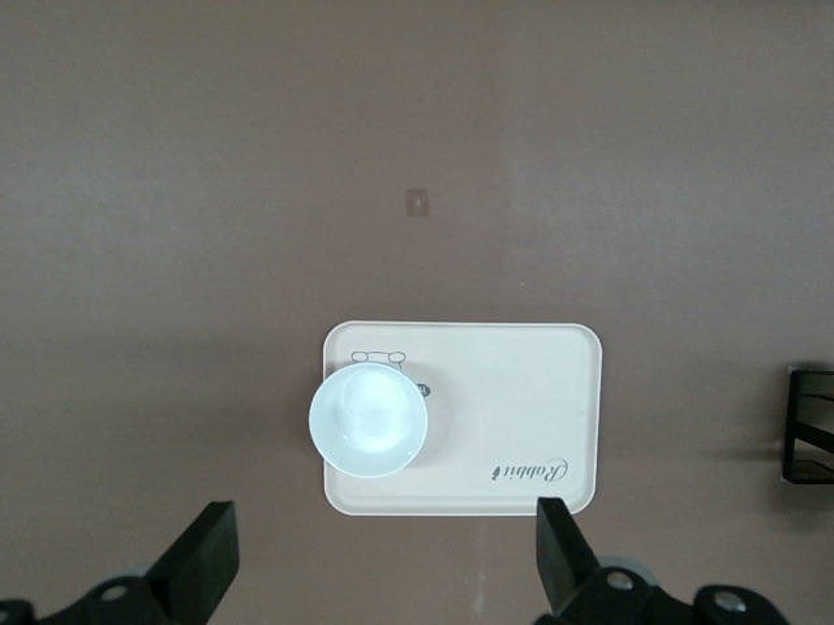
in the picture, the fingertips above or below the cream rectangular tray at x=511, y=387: below
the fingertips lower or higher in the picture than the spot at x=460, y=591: higher
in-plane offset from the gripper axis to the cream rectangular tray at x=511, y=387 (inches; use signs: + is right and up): (+4.4, -2.0)
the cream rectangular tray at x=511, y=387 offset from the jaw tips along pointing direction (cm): 39.8
